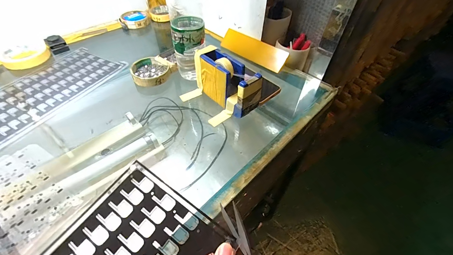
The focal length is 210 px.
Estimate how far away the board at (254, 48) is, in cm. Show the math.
Edge pixels: (224, 36), (284, 64)
Actual size ≈ 16.7 cm
Size in the image = √((284 - 224)² + (64 - 36)²) = 66 px
Depth = focal length × actual size / size in the image = 210 × 16.7 / 66 = 53.1 cm
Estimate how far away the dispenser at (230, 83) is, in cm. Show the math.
Edge pixels: (200, 69), (258, 104)
Actual size ≈ 12.4 cm
Size in the image = √((258 - 200)² + (104 - 69)²) = 68 px
Depth = focal length × actual size / size in the image = 210 × 12.4 / 68 = 38.3 cm
